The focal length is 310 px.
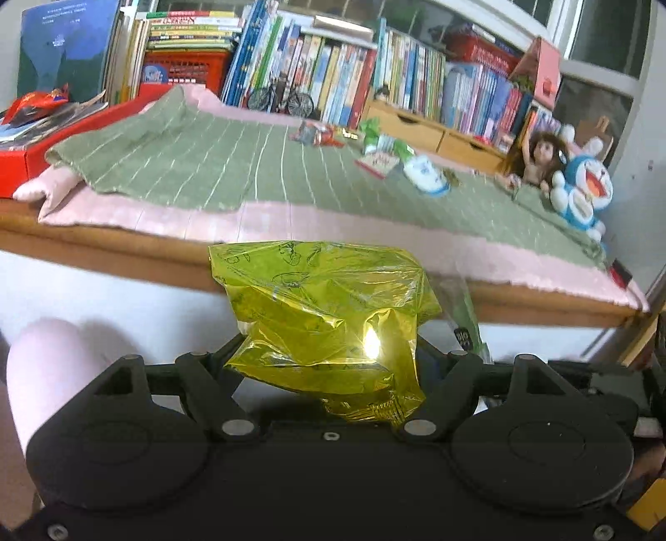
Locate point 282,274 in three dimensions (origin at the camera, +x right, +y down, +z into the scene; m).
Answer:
(-0.023, 0.006, 0.151)

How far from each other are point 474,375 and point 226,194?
0.884 ft

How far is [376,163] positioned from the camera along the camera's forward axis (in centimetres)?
45.8

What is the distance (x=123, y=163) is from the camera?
0.275 metres

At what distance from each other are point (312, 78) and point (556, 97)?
2.809ft

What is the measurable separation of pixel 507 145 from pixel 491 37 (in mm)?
355

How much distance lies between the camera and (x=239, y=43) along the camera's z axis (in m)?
0.579

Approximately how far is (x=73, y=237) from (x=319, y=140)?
1.309 feet

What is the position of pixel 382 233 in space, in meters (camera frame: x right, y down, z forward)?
(0.053, -0.030, 0.313)

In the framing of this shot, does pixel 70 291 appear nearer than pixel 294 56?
Yes

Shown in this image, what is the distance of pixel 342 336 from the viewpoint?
0.418ft

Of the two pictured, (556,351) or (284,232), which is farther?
(556,351)

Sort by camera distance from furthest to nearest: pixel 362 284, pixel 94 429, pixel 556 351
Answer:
pixel 556 351 → pixel 362 284 → pixel 94 429

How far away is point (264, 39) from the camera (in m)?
0.592

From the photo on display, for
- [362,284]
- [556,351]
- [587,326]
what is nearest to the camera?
[362,284]

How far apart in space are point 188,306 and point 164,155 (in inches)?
7.09

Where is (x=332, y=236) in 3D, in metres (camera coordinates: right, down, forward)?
(0.002, -0.024, 0.283)

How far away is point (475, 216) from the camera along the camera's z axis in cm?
44.7

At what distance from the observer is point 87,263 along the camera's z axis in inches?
9.45

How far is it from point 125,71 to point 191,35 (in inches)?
7.08

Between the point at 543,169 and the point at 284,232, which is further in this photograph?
the point at 543,169

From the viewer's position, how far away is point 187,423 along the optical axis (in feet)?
0.185

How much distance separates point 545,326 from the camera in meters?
0.394
